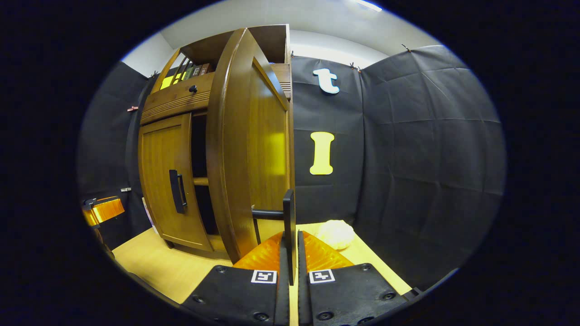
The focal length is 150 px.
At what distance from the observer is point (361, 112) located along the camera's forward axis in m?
0.96

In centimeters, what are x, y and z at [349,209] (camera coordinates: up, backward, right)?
(-38.9, -104.0, 46.3)

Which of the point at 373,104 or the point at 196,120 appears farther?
the point at 373,104

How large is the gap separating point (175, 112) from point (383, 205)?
1174 millimetres

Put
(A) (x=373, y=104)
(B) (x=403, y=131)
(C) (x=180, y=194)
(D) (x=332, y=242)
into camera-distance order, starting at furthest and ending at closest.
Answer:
(A) (x=373, y=104) → (B) (x=403, y=131) → (D) (x=332, y=242) → (C) (x=180, y=194)

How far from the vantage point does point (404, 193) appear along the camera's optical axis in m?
0.64

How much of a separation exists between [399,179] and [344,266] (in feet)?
2.82

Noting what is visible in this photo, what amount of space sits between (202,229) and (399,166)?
991mm

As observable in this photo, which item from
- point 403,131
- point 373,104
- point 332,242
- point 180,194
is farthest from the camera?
point 373,104

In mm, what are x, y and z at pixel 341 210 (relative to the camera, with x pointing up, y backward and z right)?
(-388, -1032, 390)

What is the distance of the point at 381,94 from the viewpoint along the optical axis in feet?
2.47

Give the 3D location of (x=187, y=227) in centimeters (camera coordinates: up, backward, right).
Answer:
(-22.5, -34.5, -33.5)

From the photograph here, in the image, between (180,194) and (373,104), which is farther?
(373,104)

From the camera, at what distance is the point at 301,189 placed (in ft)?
3.19

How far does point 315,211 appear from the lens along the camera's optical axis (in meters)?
1.00

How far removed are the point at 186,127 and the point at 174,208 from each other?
287 mm

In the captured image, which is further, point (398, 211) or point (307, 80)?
point (307, 80)

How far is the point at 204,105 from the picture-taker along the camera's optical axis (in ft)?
1.01

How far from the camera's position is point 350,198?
1027 millimetres

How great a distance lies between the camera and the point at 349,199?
3.374 ft

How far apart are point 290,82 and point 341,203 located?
983mm

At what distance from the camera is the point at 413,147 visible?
0.57 m

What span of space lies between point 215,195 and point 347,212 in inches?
44.83
